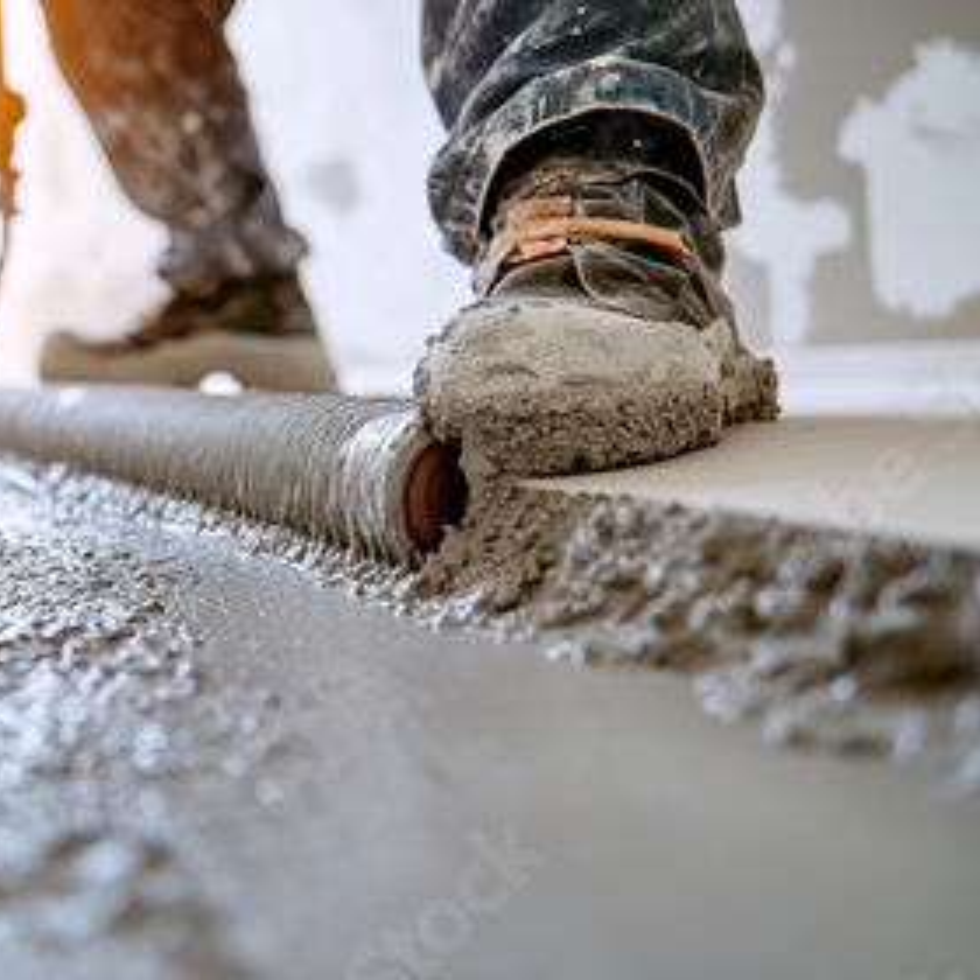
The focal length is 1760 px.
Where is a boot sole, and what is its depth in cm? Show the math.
Pixel: (589, 404)
Endpoints: (418, 400), (775, 393)
Span in pixels = √((775 - 418)² + (400 - 393)²) = 357 px
True span ≈ 14.2 cm
Depth = focal length · true span / span in pixels = 1760 · 14.2 / 357 = 70.0 cm
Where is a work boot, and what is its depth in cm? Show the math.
Pixel: (593, 320)
Endpoints: (526, 474), (670, 148)
Span in pixels = √((670 - 526)² + (474 - 148)²) = 356 px
True span ≈ 14.9 cm
Depth = focal length · true span / span in pixels = 1760 · 14.9 / 356 = 73.7 cm
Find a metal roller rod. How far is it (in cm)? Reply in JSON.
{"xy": [239, 456], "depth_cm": 87.3}
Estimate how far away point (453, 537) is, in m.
0.707
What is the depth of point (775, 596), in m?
0.566
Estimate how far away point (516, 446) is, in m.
0.697
